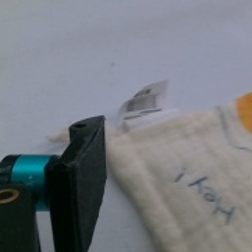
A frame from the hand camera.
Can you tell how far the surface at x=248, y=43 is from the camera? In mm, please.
around 219mm

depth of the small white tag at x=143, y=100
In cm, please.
around 17.7cm

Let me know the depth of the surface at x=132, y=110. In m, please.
around 0.172m

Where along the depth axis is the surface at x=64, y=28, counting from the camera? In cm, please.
around 21.1cm

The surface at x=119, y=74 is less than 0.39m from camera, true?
yes

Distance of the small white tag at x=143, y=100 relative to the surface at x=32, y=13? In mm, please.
around 108mm

